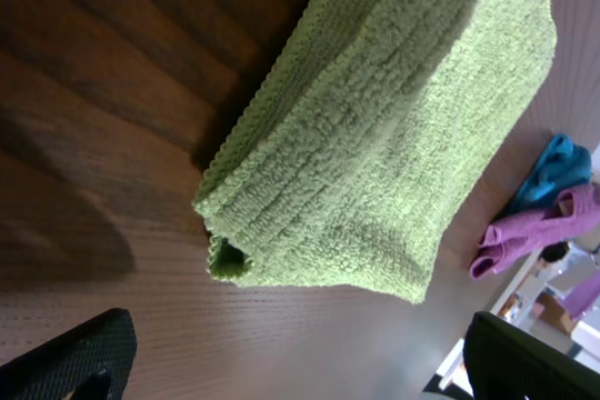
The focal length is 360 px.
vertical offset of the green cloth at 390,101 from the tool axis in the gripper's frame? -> 2.1 in up
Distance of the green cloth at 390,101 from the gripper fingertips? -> approx 2.6 in
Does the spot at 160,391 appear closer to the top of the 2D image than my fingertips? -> no
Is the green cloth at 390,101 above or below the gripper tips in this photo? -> above
